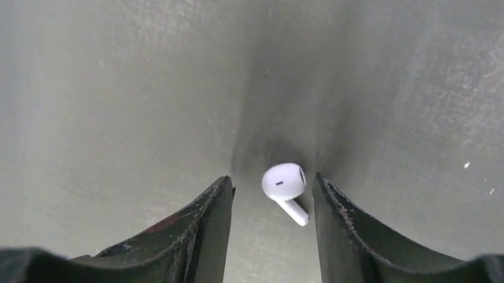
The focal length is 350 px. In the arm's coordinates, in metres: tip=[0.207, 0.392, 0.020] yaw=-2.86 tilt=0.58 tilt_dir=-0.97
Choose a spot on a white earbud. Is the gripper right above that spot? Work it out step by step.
White earbud: pixel (283, 182)
Where the gripper would land: (273, 183)
Offset right in the picture ≈ 0.005 m
Offset up in the picture ≈ 0.004 m
Picture right, in the arm's axes = (cos(yaw), sin(yaw)) = (cos(-2.86), sin(-2.86)) = (-0.961, -0.278)
Picture up, in the arm's axes = (-sin(yaw), cos(yaw)) = (0.278, -0.961)
Move = offset right · picture right + offset up · picture up = 0.005 · (-0.961, -0.278) + 0.004 · (0.278, -0.961) = (-0.004, -0.005) m
Target = tip + move = (0.207, 0.392) + (-0.004, -0.005) = (0.203, 0.387) m
Distance to move = √((-0.004)² + (-0.005)²) = 0.006 m
Lined up (within 0.02 m)? 0.006 < 0.02, so yes
